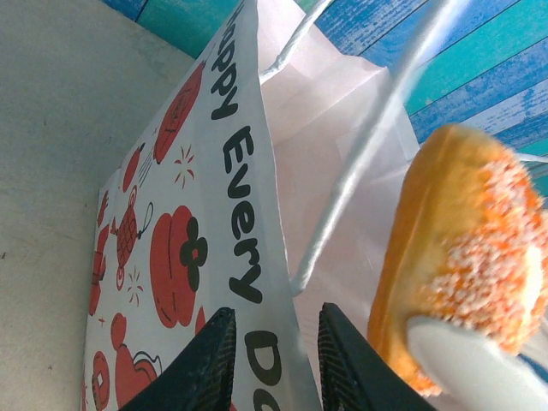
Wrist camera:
Query: How far is the bread located at column 467, row 261 from where the fingertips are? (Unit: meters)
Result: approx 0.061 meters
